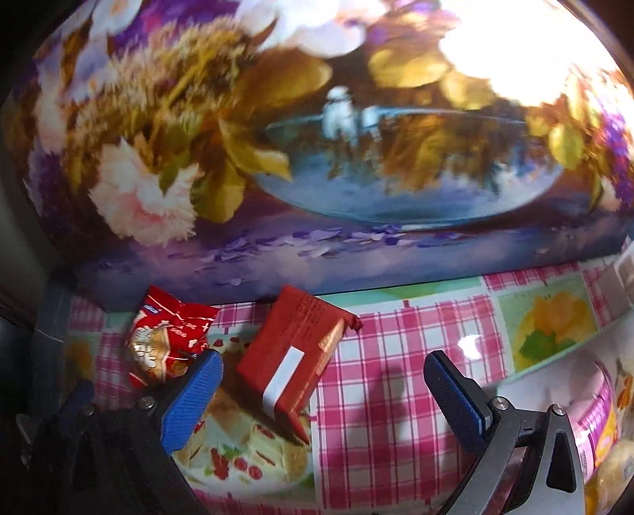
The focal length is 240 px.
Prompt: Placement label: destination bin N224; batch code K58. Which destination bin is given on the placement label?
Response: The destination bin given on the label is N224.

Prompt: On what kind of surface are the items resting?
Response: The items rest on a surface with a pink-and-white checked pattern and printed pictures of food and flowers.

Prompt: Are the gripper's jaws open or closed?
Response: Open

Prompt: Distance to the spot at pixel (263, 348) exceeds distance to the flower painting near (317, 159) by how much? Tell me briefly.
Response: The spot at pixel (263, 348) sits 1.2 inches further back.

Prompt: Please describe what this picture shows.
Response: Two red packaged items lie between the open jaws of a gripper on a pink-and-white checked surface, with a large floral picture behind them and other packaged items at the lower right.

